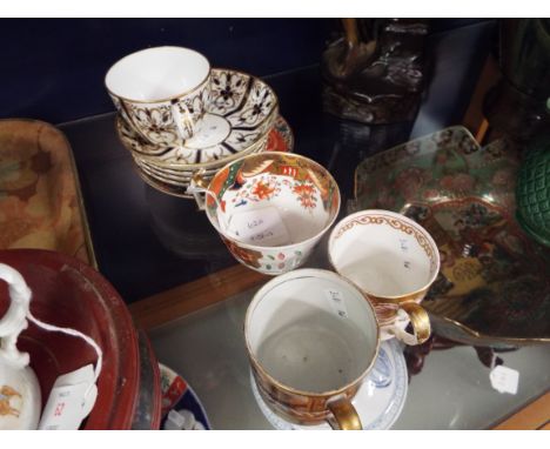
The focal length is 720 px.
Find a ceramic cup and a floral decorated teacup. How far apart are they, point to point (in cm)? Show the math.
Ceramic cup: pixel (312, 346), depth ≈ 45.5 cm
Floral decorated teacup: pixel (272, 208), depth ≈ 50.1 cm
Gap in the image plane ≈ 9.2 cm
Depth gap = 50.1 - 45.5 = 4.6 cm
Total distance = sqrt(gap in the image plane^2 + depth gap^2) = sqrt(9.2^2 + 4.6^2) = 10.3 cm
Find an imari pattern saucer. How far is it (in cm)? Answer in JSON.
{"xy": [218, 127], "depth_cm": 52.5}
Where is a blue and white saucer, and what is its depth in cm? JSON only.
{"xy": [369, 395], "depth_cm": 43.6}
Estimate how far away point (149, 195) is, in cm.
52.8
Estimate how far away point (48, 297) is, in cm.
37.2
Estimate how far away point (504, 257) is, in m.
0.508
